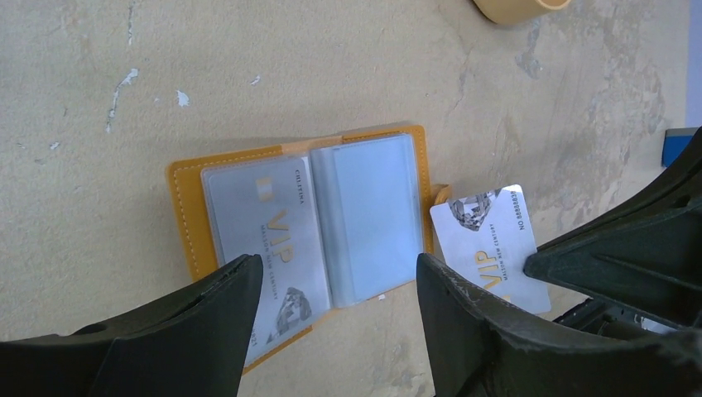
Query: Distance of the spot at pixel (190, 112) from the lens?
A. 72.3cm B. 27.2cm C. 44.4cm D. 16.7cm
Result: D
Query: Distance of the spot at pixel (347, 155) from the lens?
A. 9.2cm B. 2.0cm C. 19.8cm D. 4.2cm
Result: C
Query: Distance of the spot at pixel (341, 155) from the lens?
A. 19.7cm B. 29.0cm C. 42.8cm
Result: A
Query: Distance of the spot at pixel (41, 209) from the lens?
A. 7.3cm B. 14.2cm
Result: B
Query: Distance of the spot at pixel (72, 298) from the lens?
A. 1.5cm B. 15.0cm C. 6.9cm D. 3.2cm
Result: B
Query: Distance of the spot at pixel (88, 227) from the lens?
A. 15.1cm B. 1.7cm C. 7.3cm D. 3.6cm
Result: A
